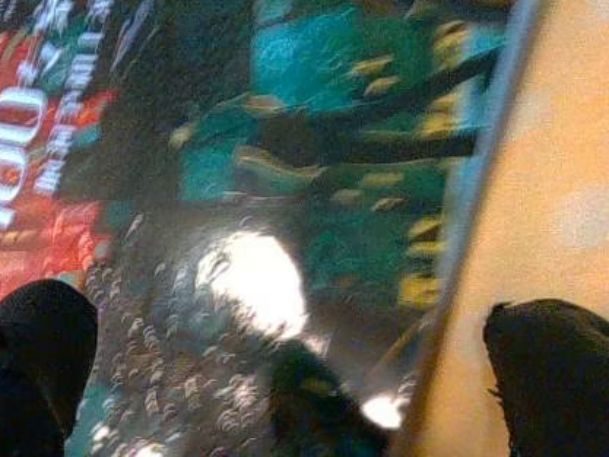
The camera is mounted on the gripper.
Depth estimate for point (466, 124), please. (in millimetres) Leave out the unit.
121

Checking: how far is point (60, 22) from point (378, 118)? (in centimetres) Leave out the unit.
10.7

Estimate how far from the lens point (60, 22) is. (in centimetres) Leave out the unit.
17.5

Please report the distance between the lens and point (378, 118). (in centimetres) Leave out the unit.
12.8

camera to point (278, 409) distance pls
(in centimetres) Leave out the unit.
11.9

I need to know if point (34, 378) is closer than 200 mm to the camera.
yes

